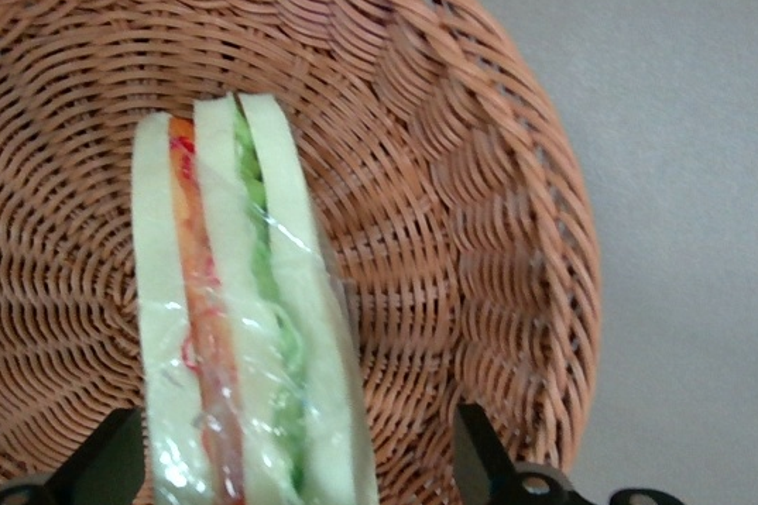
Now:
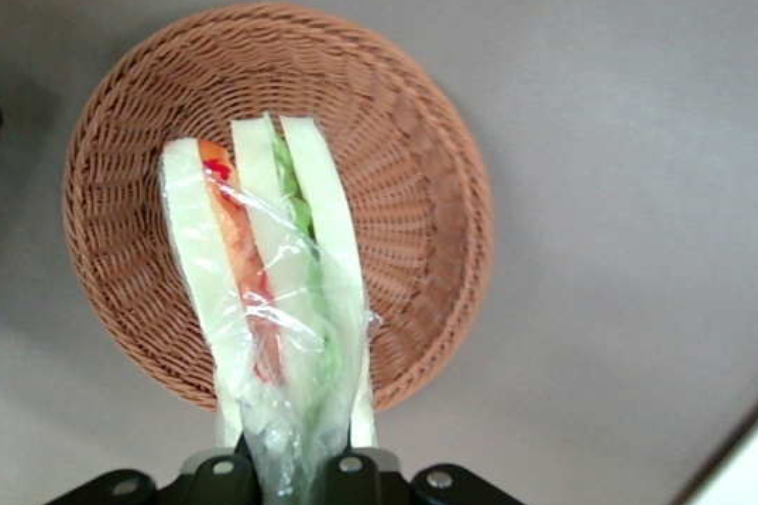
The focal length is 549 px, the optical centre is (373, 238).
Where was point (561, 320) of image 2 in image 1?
[686, 444]
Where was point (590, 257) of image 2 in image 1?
[740, 332]
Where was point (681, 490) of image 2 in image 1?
out of view
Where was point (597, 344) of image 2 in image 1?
[751, 481]
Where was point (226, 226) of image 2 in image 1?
moved
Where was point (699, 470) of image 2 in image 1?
out of view
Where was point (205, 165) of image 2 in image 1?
moved
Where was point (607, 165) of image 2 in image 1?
out of view
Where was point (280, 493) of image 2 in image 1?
moved
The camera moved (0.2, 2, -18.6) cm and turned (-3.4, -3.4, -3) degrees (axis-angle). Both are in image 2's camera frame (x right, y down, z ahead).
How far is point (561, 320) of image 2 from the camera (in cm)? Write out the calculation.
Match in image 1: (686, 444)
Lens distortion: small
With the camera's turn undone = (686, 444) rotated by (3.4, 3.4, 3) degrees = (713, 431)
Disparity in x = 713 - 561 = 152 px
Pixels from centre = 713 - 373 = 340 px
Depth = (focal length * move right - pixels from centre * move ahead) / disparity = (549 * 0.2 - 340 * (-18.6)) / 152 = (109.8 - (-6324)) / 152 = 6433.8 / 152 = 42.3 cm
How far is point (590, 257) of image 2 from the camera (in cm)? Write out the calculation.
Match in image 1: (740, 332)
Lens distortion: small
With the camera's turn undone = (740, 332) rotated by (3.4, 3.4, 3) degrees = (780, 323)
Disparity in x = 780 - 590 = 190 px
Pixels from centre = 780 - 373 = 407 px
Depth = (focal length * move right - pixels from centre * move ahead) / disparity = (549 * 0.2 - 407 * (-18.6)) / 190 = (109.8 - (-7570.2)) / 190 = 7680 / 190 = 40.4 cm
